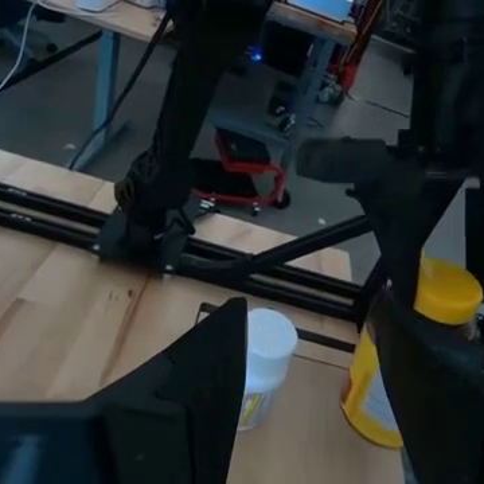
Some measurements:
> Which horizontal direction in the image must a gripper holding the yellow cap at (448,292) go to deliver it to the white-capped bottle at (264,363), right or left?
left
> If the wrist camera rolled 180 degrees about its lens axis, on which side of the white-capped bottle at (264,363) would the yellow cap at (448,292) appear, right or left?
left
